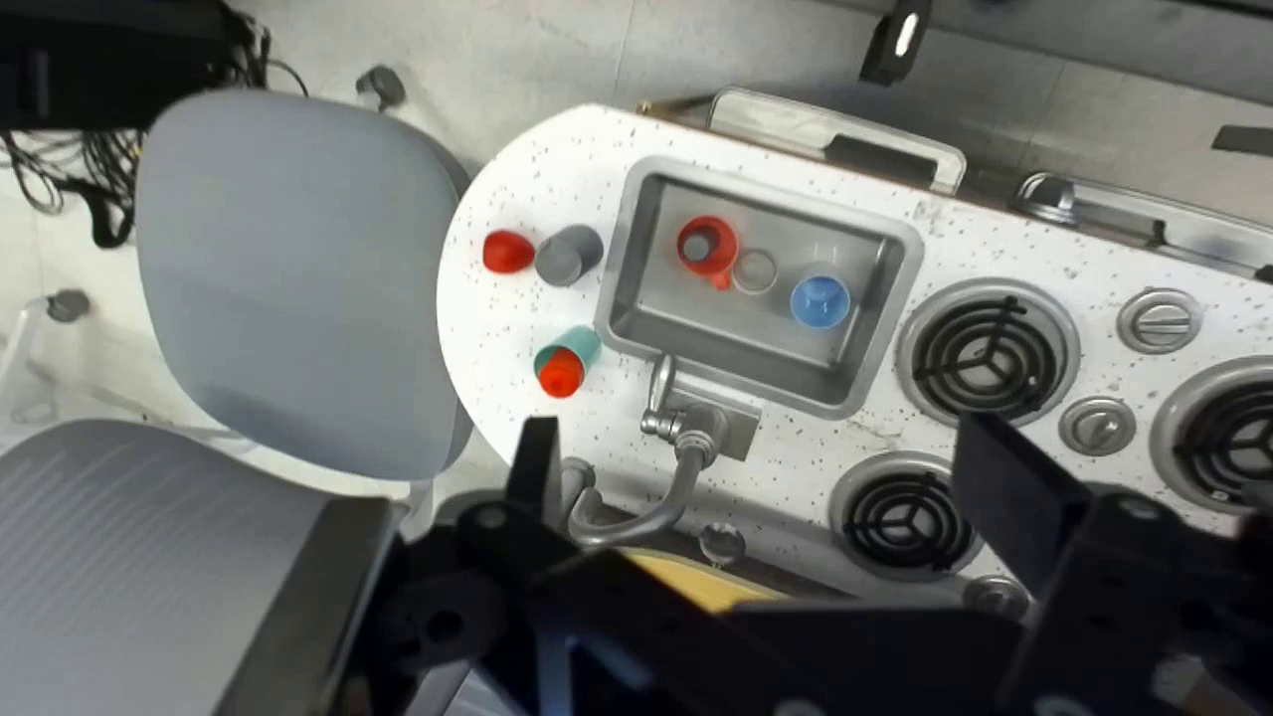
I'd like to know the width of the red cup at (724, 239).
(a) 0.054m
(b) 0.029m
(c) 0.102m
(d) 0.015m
(a) 0.054m
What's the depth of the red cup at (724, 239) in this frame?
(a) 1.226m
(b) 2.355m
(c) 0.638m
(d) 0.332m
(c) 0.638m
